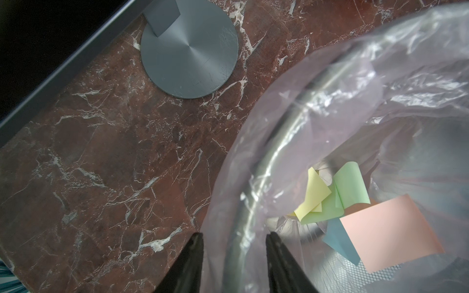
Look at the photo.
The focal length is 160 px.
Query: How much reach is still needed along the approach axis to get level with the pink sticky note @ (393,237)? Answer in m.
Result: 0.049m
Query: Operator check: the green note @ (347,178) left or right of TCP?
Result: Right
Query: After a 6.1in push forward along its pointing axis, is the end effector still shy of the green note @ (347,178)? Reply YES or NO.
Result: NO
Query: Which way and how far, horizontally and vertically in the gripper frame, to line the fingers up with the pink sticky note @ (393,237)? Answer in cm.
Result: Right 16.6cm, then down 6.8cm
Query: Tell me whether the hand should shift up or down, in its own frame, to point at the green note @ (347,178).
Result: Down
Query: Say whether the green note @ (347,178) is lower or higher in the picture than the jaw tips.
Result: Higher
